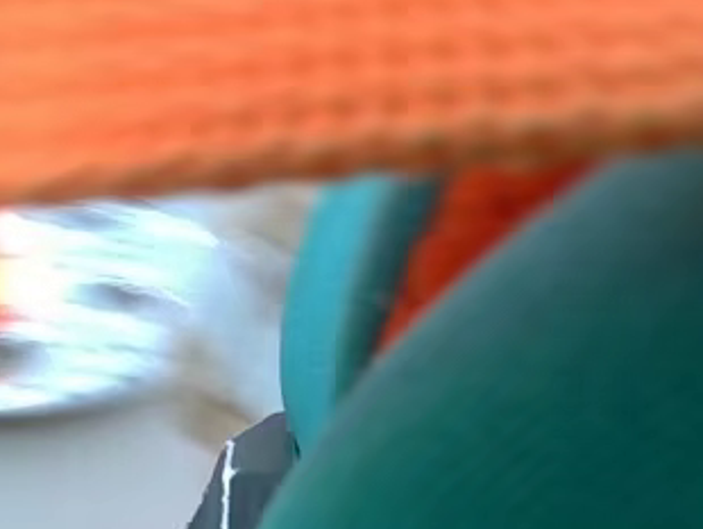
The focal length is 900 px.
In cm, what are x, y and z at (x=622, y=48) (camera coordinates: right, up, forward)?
(1.3, 1.1, 4.7)

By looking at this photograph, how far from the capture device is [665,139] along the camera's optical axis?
0.05 meters

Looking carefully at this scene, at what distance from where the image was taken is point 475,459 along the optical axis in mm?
55

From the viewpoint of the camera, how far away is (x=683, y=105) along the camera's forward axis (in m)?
0.05

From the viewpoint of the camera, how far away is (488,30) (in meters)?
0.05

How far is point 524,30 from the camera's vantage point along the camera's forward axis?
1.84 inches

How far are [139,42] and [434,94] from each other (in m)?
0.01

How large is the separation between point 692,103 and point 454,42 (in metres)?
0.01

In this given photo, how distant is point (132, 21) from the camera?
0.145 ft

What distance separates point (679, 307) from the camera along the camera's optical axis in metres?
0.05

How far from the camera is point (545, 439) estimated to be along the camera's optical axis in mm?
54

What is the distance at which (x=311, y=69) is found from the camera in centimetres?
4.4

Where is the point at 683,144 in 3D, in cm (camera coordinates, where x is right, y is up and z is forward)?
(1.7, 0.6, 4.7)

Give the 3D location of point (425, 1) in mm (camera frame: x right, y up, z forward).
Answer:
(4, 13, 46)
